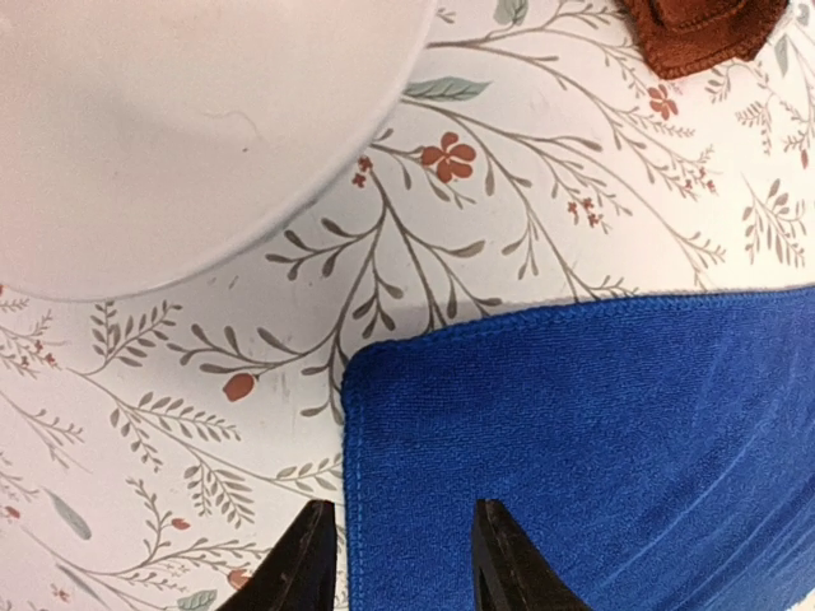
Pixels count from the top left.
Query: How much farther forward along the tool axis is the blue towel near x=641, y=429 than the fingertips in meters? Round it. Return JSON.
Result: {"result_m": 0.05}
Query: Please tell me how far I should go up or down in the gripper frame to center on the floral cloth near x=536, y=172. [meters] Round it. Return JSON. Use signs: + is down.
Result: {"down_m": -0.07}
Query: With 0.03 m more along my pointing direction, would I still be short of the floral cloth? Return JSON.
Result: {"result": true}
